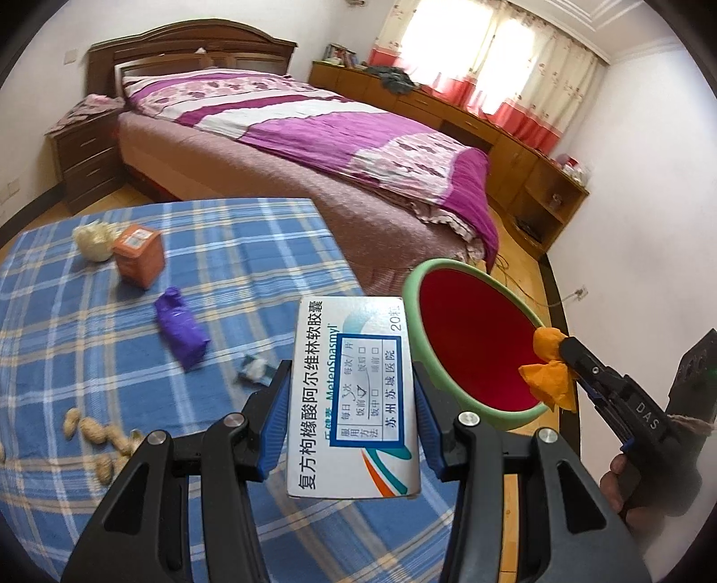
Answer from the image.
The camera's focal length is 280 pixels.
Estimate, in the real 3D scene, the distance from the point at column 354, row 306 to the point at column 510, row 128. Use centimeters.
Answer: Straight line: 337.2 cm.
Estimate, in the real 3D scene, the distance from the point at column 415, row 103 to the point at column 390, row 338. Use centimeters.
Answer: Straight line: 311.3 cm.
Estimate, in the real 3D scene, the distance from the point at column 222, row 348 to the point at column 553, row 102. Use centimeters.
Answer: Straight line: 358.3 cm.
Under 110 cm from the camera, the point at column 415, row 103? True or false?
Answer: False.
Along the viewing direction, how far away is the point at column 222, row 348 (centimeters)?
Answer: Depth: 22.5 cm.
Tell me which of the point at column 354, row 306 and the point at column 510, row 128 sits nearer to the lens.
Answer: The point at column 354, row 306 is the nearer one.
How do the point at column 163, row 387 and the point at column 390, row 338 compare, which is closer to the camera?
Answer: It looks like the point at column 390, row 338 is nearer.
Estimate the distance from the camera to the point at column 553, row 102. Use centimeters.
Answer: 185.3 cm.
